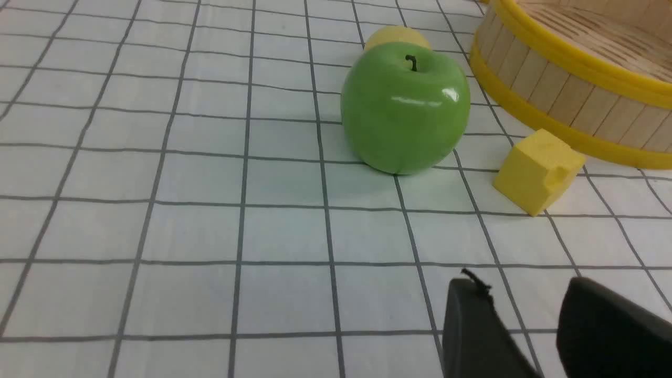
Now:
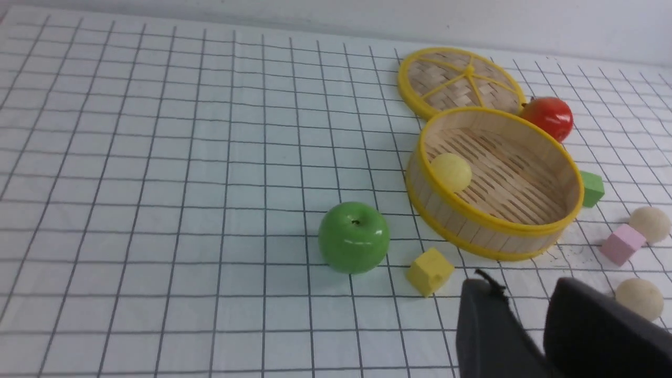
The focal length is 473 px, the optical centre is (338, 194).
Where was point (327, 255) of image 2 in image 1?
[357, 135]
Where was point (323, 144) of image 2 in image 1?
[343, 18]
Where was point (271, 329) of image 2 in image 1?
[254, 261]
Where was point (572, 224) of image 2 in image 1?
out of view
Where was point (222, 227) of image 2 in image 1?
[173, 102]
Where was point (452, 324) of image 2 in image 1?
[590, 259]
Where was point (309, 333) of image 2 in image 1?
[328, 268]
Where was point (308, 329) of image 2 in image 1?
[327, 262]
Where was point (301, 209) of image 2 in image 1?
[310, 88]
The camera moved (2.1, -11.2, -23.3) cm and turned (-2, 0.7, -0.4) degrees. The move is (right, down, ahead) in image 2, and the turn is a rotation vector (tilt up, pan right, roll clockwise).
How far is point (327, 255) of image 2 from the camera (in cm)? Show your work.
Match in image 1: (357, 135)
Lens distortion: small
Corrected for the turn = (357, 135) rotated by (2, -0.7, 0.4) degrees = (352, 118)
Shift in y = 118 − 255 = -137 px
Pixels from centre = 118 − 194 = -76 px
Depth = (focal length × move down − pixels from centre × move ahead) ÷ shift = (473 × (-11.2) − (-76) × (-23.3)) ÷ (-137) = (-5297.6 − 1770.8) ÷ (-137) = -7068.4 ÷ (-137) = 51.6 cm
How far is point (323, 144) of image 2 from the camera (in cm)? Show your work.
Match in image 1: (343, 18)
Lens distortion: small
Corrected for the turn = (343, 18) rotated by (2, -0.7, 0.4) degrees = (339, -1)
Shift in y = -1 − 144 = -145 px
Pixels from centre = -1 − 194 = -195 px
Depth = (focal length × move down − pixels from centre × move ahead) ÷ shift = (473 × (-11.2) − (-195) × (-23.3)) ÷ (-145) = (-5297.6 − 4543.5) ÷ (-145) = -9841.1 ÷ (-145) = 67.9 cm
